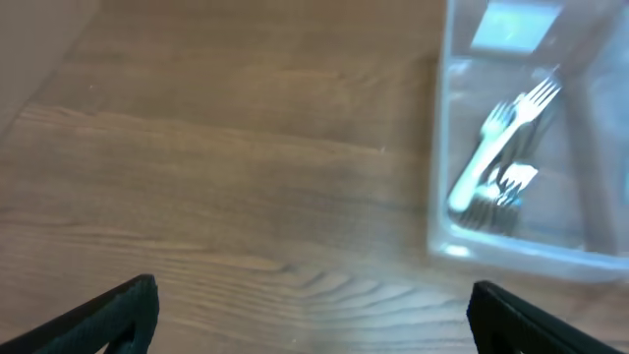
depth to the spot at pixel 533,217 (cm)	34.1
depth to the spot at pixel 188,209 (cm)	37.6
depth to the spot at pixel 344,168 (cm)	38.7
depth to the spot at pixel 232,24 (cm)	53.3
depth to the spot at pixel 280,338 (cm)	30.5
